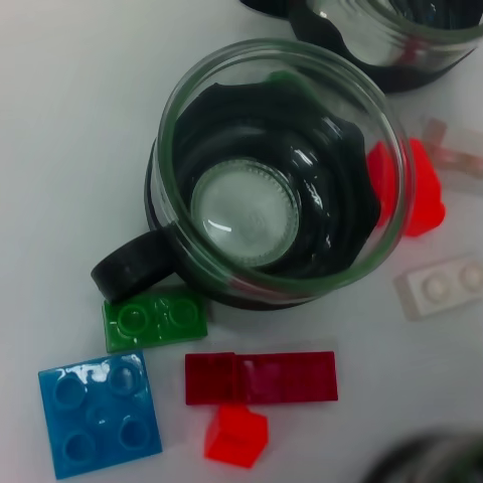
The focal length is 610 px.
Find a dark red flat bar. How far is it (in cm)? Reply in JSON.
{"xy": [260, 377], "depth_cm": 19.5}
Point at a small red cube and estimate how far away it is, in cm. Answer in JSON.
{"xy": [234, 436], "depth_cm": 18.6}
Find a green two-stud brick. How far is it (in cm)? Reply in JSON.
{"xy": [156, 319], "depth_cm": 19.4}
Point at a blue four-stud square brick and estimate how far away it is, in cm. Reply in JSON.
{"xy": [100, 413], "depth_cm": 18.4}
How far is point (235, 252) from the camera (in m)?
0.211
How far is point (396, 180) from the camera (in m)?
0.182
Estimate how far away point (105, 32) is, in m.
0.223
